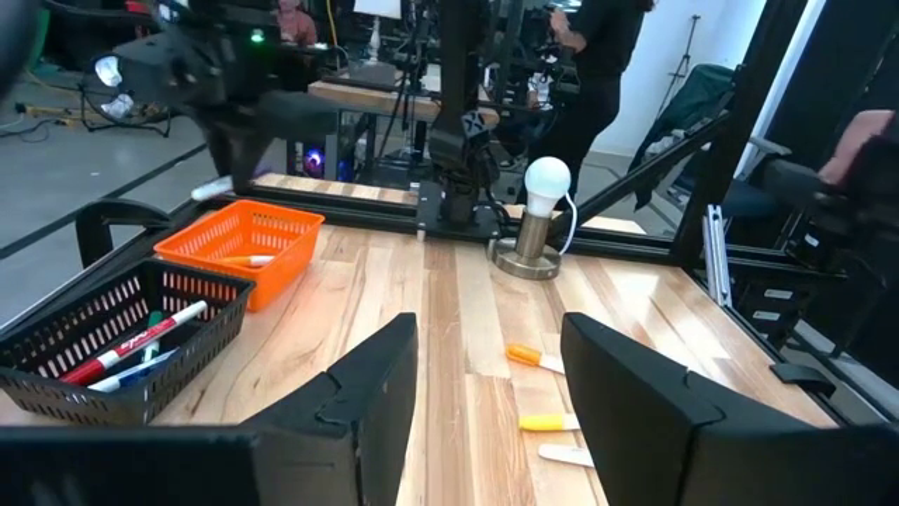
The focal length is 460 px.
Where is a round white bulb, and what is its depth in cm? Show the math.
Position in the image: (548, 176)
Edges: (547, 158), (547, 215)
Apparent span = 215 - 158 = 57 px
True span ~ 7.4 cm
Depth = focal length * true span / apparent span = 460 * 7.4 / 57 = 59.7 cm
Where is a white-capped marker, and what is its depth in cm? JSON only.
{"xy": [556, 451], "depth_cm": 35.2}
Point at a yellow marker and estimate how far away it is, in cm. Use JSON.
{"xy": [541, 422], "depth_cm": 37.3}
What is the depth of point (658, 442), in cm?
6.7
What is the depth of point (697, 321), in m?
0.571
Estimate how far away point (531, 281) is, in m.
0.598
